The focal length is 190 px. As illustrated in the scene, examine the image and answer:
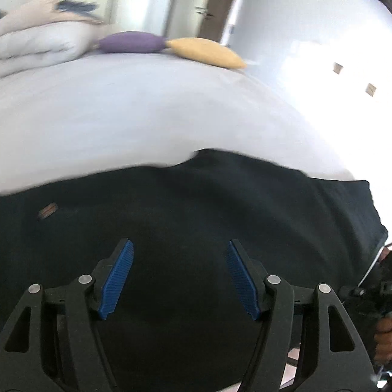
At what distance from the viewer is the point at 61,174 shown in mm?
196

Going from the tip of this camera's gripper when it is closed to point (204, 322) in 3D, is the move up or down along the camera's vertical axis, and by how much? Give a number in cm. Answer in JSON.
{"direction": "down", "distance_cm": 7.0}

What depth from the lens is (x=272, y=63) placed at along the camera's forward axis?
1.606 metres

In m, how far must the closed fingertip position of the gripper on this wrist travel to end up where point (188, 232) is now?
0.046

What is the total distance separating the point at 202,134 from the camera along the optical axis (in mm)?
318

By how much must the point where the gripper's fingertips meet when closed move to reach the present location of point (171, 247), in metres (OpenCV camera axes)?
(-0.012, 0.011, 0.034)

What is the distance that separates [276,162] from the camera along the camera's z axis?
1.056 ft

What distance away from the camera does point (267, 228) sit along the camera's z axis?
0.200 m

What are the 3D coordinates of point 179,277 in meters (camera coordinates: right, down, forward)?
(-0.013, 0.070, 0.149)

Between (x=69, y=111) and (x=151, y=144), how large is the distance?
19.9 cm

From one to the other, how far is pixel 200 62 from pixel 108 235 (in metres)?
0.914

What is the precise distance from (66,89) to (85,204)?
0.391m

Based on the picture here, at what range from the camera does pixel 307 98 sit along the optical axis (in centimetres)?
129.1

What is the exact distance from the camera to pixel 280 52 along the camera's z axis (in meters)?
1.449

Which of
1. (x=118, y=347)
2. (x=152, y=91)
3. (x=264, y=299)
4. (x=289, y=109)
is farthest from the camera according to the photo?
(x=289, y=109)

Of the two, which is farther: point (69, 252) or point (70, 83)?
point (70, 83)

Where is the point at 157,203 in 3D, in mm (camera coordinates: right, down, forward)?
(-39, 7, 185)

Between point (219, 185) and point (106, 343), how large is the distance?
0.648 ft

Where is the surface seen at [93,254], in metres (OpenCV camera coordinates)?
(-0.088, 0.051, 0.139)

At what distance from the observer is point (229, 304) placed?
145 mm

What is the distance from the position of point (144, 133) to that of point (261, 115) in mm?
335

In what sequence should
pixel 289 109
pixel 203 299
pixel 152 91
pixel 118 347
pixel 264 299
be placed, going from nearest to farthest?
pixel 264 299 → pixel 118 347 → pixel 203 299 → pixel 152 91 → pixel 289 109

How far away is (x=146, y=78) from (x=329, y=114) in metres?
1.427

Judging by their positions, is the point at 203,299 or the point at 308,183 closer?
the point at 203,299

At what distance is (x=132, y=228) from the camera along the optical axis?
16.4cm

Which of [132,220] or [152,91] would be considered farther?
[152,91]

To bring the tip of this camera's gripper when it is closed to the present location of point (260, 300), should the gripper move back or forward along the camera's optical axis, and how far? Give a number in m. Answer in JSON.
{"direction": "back", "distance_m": 0.063}
